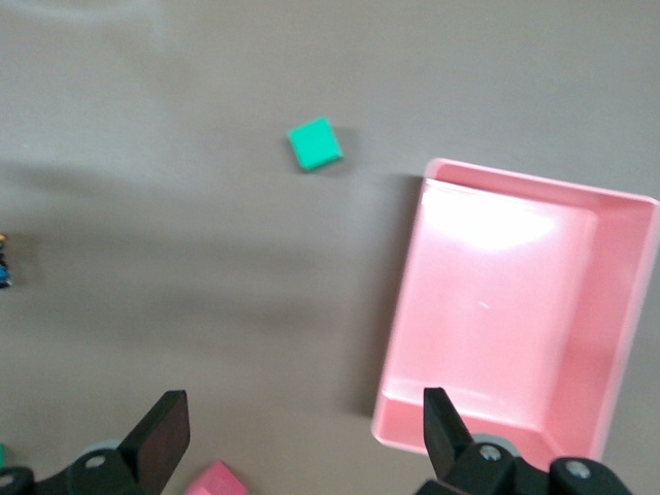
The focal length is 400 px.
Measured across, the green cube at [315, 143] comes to 5.2cm.
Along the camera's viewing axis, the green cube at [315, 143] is 47.7cm out.
